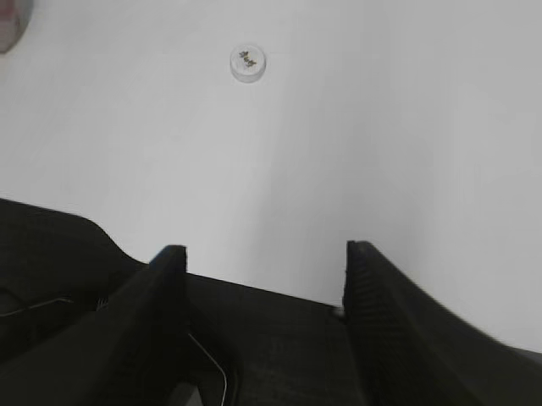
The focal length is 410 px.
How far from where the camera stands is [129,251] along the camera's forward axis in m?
0.324

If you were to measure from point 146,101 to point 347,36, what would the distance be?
0.178 m

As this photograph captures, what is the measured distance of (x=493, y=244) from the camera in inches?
12.77

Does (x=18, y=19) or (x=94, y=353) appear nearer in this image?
(x=94, y=353)

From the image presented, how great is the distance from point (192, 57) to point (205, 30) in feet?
0.087

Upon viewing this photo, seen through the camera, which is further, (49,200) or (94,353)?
(49,200)

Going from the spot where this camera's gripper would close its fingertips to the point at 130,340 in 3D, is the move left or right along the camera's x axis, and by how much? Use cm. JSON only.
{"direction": "left", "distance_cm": 2.4}

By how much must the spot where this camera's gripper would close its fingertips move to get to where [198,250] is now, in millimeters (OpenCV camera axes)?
(-57, 24, 203)

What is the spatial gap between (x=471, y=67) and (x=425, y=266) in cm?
17.1

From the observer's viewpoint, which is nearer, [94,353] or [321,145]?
[94,353]

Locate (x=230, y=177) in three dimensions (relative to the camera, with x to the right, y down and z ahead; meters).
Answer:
(-0.034, -0.008, 0.334)

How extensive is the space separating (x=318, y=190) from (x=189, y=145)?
0.366ft

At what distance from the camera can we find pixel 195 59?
0.351 metres

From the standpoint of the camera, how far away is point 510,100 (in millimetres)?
344

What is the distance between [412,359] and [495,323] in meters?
0.291

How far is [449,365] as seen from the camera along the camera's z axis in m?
0.064

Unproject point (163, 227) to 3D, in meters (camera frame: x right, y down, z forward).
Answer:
(-0.086, 0.032, 0.327)

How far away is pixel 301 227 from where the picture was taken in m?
0.327

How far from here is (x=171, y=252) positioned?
10.9 cm

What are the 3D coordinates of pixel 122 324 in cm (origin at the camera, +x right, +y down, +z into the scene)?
(-2.8, 2.6, 7.9)

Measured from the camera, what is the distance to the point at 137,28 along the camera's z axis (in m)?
0.356

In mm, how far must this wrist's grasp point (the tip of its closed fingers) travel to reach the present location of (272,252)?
204

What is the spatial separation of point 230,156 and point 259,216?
5.4 cm

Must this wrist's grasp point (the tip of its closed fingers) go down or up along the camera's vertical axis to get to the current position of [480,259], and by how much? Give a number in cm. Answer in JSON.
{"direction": "down", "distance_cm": 3.0}

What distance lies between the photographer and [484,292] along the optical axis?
0.318 metres
